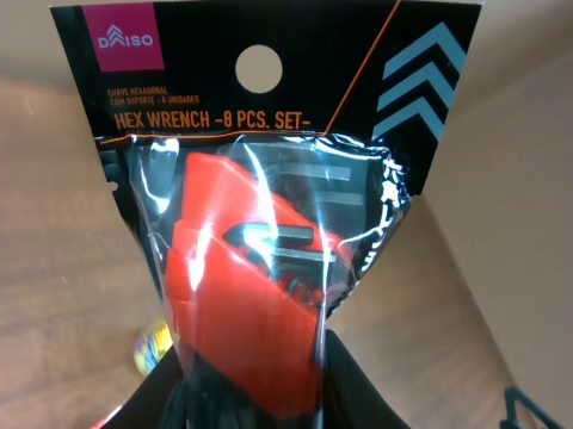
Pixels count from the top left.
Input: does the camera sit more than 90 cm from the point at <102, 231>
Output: No
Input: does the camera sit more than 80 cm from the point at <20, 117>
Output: No
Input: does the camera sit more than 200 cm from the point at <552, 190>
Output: No
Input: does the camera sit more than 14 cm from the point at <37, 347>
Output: Yes
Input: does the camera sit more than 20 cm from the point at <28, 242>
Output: Yes
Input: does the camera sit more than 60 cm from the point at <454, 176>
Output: Yes
